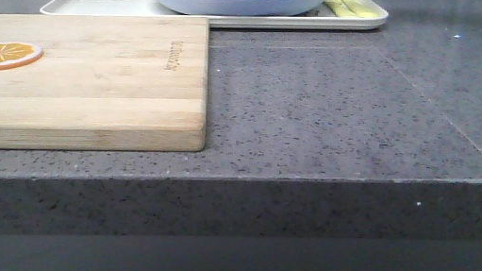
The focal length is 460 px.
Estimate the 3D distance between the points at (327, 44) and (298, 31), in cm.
3.3
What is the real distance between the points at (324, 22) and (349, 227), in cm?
27.1
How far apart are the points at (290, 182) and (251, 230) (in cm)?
3.6
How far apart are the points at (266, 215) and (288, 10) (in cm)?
28.1
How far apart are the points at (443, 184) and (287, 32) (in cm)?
26.9
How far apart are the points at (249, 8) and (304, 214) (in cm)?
26.6
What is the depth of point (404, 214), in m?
0.248
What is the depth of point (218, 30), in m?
0.487
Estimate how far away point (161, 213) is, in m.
0.251
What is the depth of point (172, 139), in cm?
26.0
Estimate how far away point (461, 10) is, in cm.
84.6
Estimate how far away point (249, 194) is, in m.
0.245
